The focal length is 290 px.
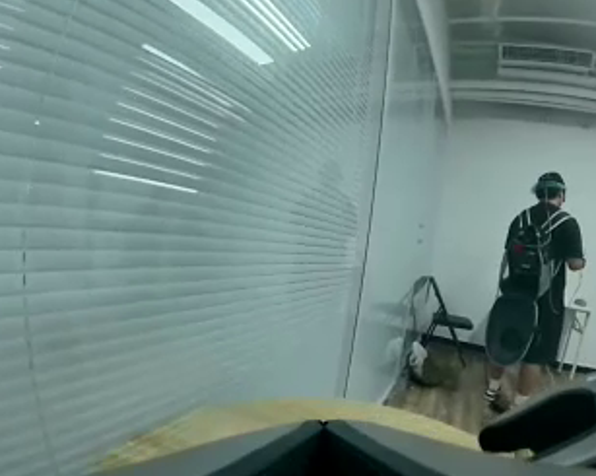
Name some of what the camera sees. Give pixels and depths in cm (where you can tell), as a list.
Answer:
- chair [435,319]
- person [538,282]
- tabletop [220,424]: 38.9 cm

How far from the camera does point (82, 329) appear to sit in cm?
26.5

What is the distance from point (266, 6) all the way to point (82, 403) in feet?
2.04

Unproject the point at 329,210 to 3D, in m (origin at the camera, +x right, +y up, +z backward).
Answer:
(0.070, 0.062, -0.658)

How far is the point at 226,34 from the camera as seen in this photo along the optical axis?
374 mm

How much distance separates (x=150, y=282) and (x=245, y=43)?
1.210ft

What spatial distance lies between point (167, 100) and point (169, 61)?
0.163 ft

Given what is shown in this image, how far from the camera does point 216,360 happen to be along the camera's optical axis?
0.42 m

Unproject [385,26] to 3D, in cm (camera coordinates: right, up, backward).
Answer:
(27.5, 69.2, -82.5)

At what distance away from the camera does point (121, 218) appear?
11.64 inches

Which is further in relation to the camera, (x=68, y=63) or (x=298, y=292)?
(x=298, y=292)

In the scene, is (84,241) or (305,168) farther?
(305,168)

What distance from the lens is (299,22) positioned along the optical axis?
0.49 metres

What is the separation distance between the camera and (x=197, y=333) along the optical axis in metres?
0.39

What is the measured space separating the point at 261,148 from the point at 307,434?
42.9cm

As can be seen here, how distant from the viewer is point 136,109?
295 millimetres

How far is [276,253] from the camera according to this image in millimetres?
520

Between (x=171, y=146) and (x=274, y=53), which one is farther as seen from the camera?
(x=274, y=53)
